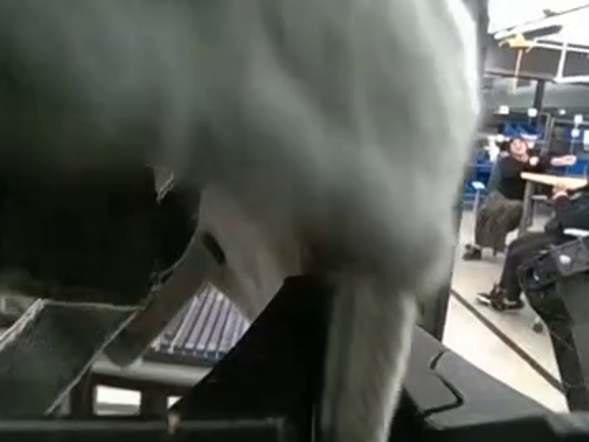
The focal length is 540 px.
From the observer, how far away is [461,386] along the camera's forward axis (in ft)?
0.22

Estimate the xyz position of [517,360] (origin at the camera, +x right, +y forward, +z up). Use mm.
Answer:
(1376, 3390, -863)

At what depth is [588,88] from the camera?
4506 mm

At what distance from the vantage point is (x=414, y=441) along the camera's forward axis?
2.42 inches

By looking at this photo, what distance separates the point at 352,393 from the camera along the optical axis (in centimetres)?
6.8

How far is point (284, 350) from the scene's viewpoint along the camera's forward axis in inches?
2.94

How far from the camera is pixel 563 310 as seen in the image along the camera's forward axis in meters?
0.60

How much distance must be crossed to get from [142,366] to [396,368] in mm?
934

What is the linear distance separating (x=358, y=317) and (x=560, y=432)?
33mm

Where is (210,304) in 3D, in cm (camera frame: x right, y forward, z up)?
(-19.4, 122.3, -19.0)

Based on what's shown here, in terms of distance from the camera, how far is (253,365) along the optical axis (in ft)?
0.23

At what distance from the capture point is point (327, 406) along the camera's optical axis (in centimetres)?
6.8

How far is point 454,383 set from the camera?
67mm

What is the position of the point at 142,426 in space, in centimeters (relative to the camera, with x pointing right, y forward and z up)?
(-1.0, 3.6, -1.4)
